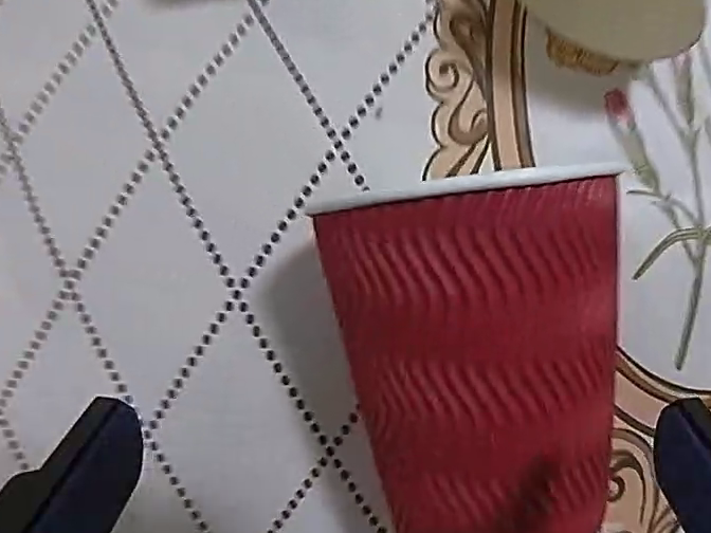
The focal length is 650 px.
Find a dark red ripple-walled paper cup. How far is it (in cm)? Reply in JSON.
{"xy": [474, 293], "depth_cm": 14.8}
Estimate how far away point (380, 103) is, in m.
0.234
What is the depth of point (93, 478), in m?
0.091
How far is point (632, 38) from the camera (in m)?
0.211
